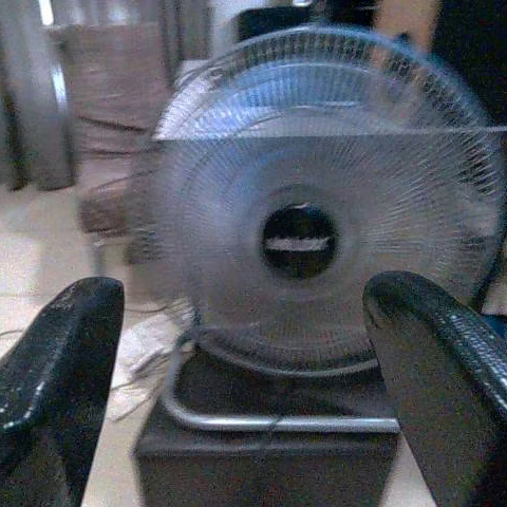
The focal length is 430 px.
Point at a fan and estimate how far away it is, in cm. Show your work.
Location: (321, 161)
Edges: (154, 137), (486, 274)
Size in pixels = sqrt((486 - 154)^2 + (274 - 137)^2) = 359 px
True size ≈ 43.1 cm
Depth = focal length * true size / size in pixels = 430 * 43.1 / 359 = 51.6 cm
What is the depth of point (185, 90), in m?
0.512
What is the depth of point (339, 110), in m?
0.485
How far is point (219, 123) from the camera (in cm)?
51.7
